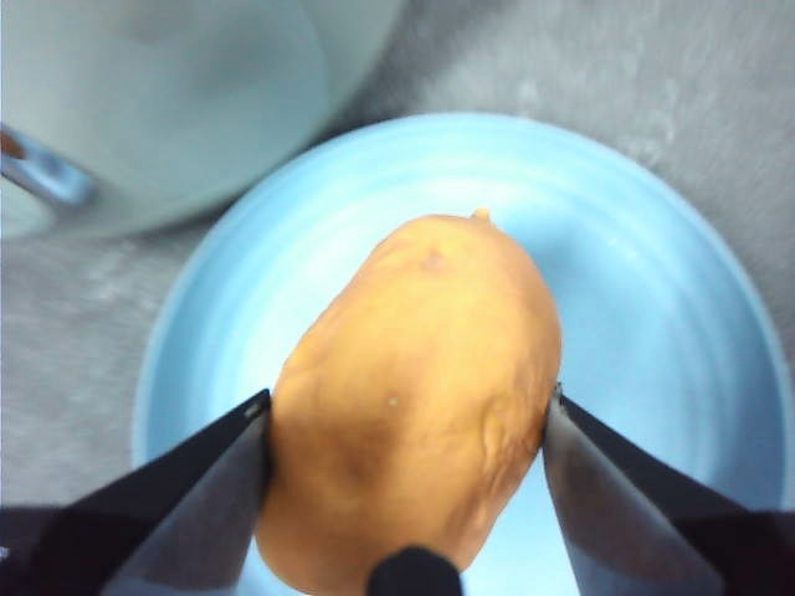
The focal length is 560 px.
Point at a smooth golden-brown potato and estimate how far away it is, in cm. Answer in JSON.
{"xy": [413, 394], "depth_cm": 9.9}
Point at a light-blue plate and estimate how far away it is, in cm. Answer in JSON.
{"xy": [672, 353], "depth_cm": 18.8}
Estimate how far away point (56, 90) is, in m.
0.14
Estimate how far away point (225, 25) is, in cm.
15.0
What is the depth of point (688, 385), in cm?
18.4
